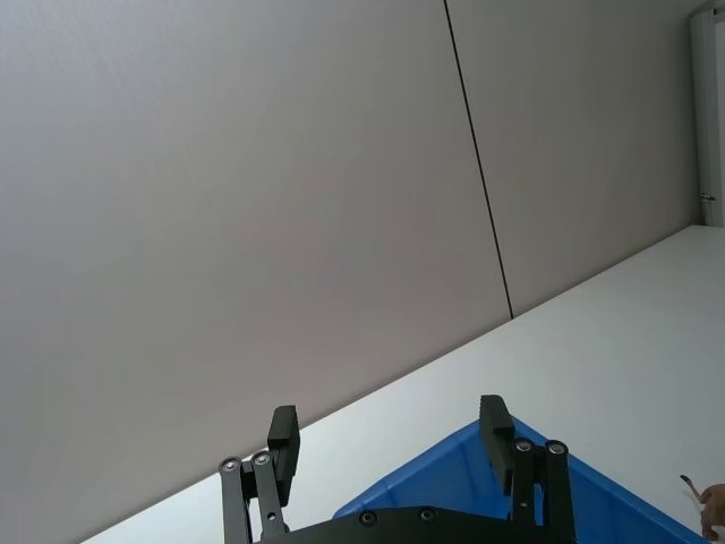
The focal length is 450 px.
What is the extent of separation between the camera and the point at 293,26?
1.645 ft

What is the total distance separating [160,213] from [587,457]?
491 millimetres

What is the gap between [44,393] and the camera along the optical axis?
0.460m

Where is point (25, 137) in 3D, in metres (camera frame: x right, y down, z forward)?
(-0.323, -0.121, 0.421)

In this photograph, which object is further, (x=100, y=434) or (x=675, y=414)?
(x=100, y=434)

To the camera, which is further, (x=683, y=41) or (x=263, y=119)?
(x=683, y=41)

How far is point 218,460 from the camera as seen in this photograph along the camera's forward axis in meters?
0.545

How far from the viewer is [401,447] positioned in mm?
494

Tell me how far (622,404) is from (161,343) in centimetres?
50.2

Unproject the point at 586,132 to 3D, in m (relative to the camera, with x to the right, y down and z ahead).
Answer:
(0.343, -0.206, 0.685)

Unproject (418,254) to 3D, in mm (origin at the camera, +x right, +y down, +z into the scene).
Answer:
(74, -14, 612)

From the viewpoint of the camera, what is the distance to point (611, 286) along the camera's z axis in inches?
27.20

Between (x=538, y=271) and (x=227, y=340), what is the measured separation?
47.6 centimetres

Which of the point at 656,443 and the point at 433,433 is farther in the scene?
the point at 433,433

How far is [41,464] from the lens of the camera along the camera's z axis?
46.8 cm

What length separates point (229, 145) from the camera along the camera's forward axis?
0.494 m

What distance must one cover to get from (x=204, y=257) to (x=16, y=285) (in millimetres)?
179

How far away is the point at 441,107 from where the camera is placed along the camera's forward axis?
589 millimetres

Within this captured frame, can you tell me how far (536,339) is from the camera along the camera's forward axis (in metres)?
0.619

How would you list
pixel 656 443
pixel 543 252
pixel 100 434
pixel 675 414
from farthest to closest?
pixel 543 252, pixel 100 434, pixel 675 414, pixel 656 443

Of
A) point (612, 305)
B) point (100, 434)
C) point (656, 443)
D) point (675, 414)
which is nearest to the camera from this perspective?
point (656, 443)

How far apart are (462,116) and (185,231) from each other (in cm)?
38.6

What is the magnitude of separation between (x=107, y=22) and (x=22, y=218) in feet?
0.683
